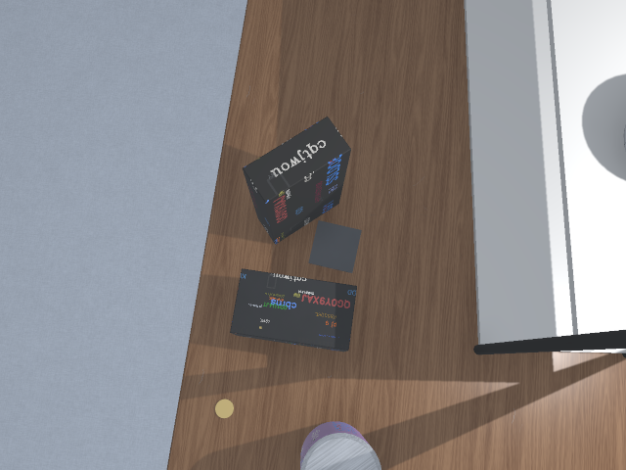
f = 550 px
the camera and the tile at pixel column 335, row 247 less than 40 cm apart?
no

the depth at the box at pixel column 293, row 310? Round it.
about 56 cm

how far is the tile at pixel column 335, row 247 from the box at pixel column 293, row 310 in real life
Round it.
about 12 cm

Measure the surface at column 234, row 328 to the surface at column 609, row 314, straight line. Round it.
about 34 cm

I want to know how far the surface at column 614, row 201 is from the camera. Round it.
about 42 cm

